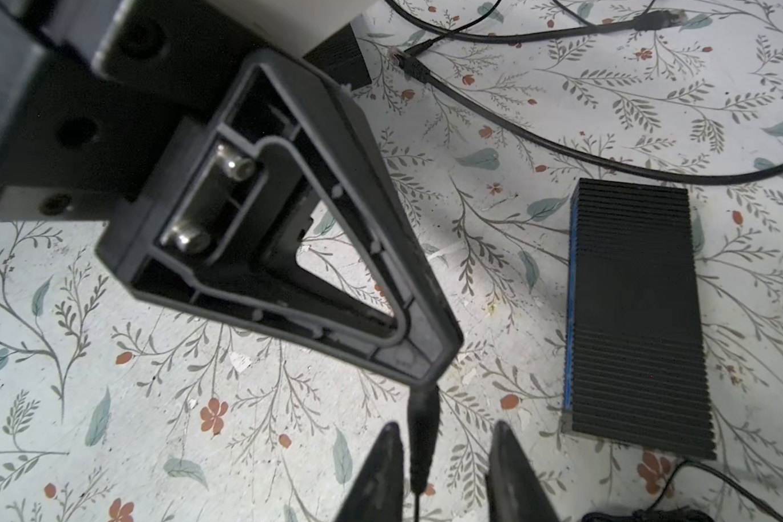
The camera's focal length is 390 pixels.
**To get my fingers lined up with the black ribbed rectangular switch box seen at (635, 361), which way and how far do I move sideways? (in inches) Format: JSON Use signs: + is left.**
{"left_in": -3.9}

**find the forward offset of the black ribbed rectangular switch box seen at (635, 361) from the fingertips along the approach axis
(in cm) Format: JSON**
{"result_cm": 8.5}

